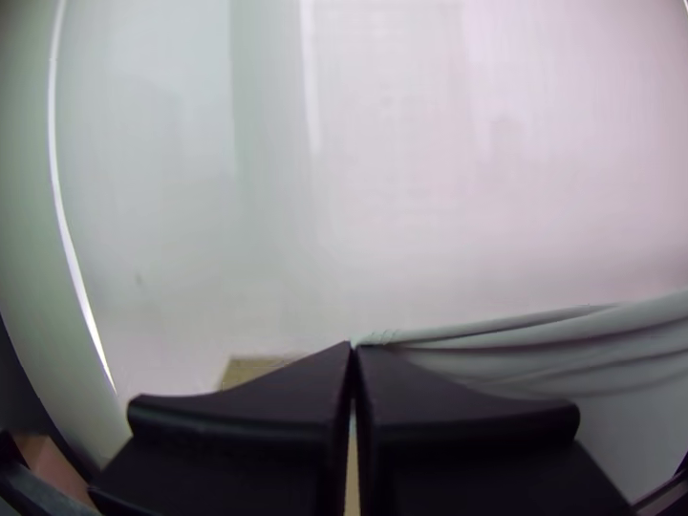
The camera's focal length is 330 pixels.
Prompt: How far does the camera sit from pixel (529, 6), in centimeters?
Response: 44.4 centimeters

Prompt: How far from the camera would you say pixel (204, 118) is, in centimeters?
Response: 52.3 centimeters

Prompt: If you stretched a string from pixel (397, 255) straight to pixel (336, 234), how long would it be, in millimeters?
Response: 118 millimeters

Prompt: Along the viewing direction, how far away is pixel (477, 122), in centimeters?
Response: 53.0 centimeters

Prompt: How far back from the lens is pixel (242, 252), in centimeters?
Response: 59.9 centimeters

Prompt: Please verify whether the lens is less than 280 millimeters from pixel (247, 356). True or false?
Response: false

